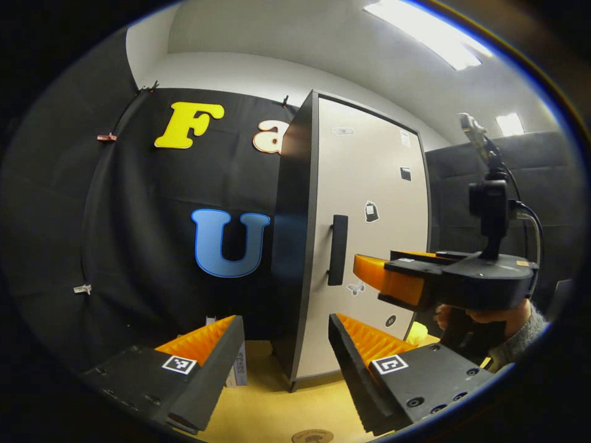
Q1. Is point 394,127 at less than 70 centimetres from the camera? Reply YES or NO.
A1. YES.

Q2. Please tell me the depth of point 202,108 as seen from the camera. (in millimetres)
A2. Roughly 717 millimetres.

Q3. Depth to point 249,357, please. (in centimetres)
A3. Roughly 58 centimetres.

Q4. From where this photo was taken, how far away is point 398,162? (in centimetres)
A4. Roughly 46 centimetres.

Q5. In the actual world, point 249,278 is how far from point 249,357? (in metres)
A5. Roughly 0.38 metres.

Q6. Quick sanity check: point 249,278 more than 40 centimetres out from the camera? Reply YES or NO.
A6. YES.

